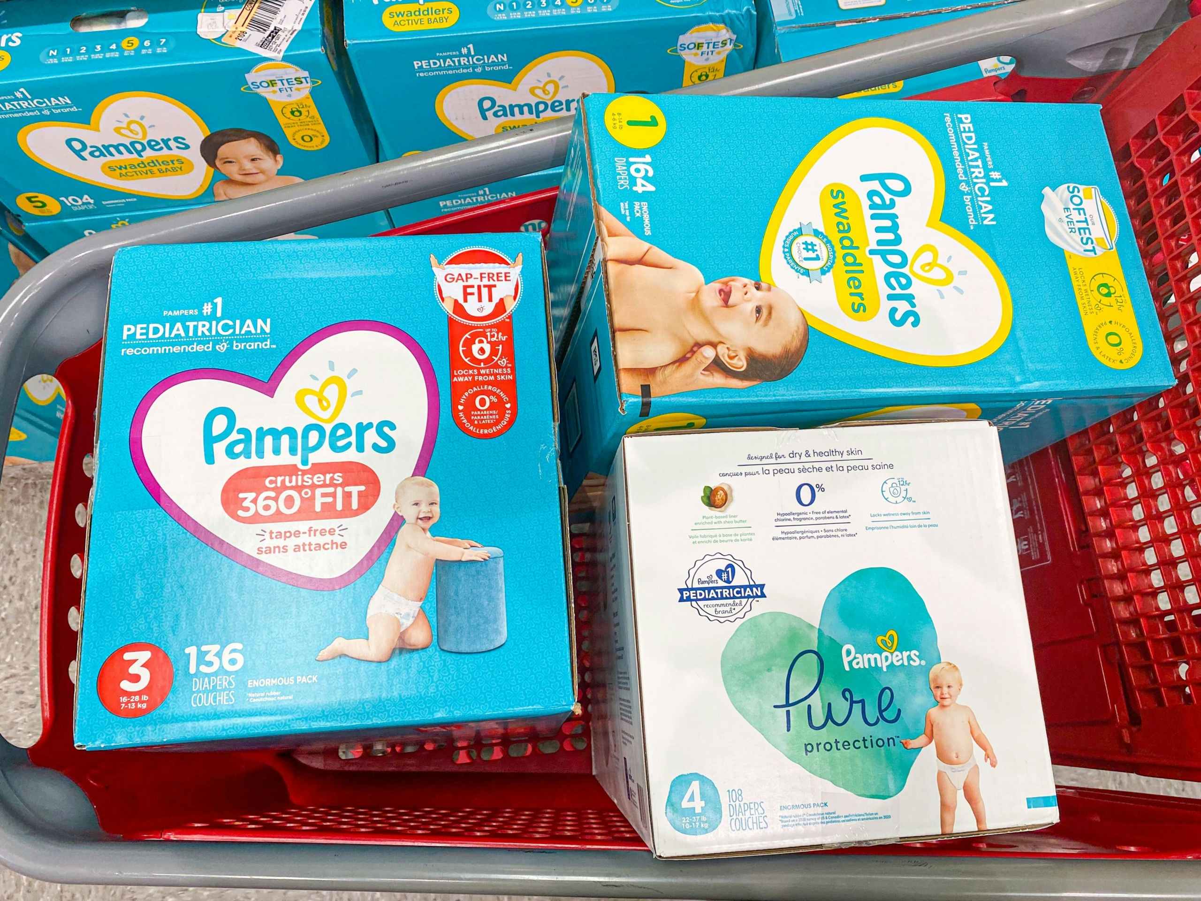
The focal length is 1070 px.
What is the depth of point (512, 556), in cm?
68.3
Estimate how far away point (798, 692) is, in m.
0.678
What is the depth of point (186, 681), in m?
0.653
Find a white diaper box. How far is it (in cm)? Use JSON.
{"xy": [816, 642], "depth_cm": 68.6}
